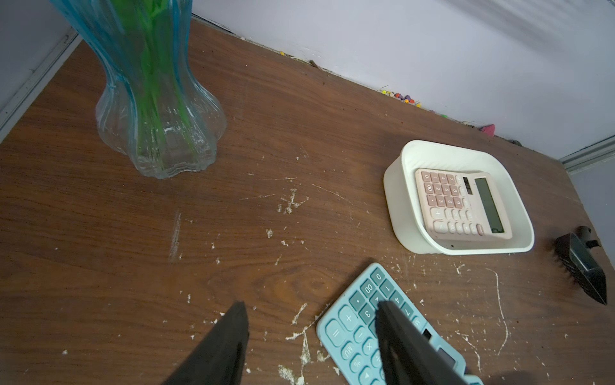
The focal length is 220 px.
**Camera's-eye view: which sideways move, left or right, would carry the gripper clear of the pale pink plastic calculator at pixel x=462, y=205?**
left

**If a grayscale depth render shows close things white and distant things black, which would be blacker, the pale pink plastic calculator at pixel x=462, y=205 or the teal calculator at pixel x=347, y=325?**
the pale pink plastic calculator

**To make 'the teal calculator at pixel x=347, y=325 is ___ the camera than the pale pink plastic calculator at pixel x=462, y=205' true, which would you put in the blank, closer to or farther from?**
closer to

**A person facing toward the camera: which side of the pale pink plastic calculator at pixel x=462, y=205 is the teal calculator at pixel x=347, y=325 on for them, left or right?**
right

